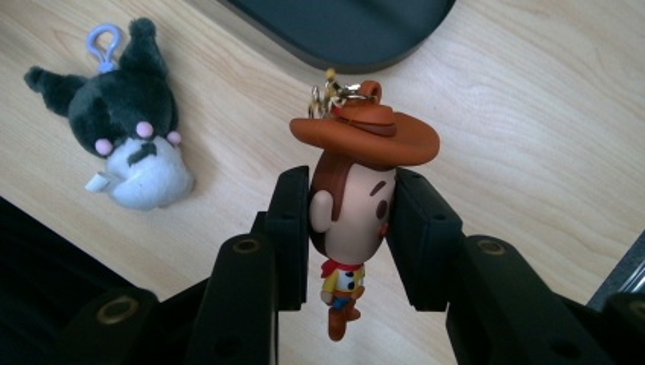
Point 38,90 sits 0.23 m from the camera.
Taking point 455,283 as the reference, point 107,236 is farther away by 0.20 m.
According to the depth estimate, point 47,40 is 0.26 m from the camera.
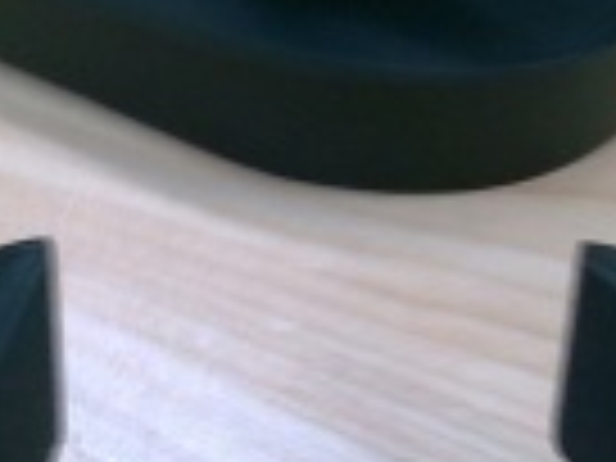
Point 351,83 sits 0.18 m from the camera.
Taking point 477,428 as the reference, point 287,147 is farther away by 0.03 m.
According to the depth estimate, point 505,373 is 0.17 m from the camera.
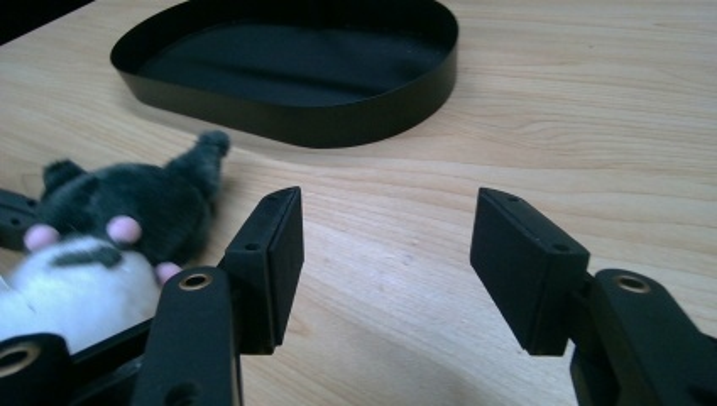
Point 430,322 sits 0.14 m from the camera.
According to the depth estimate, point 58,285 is 0.10 m from the camera.
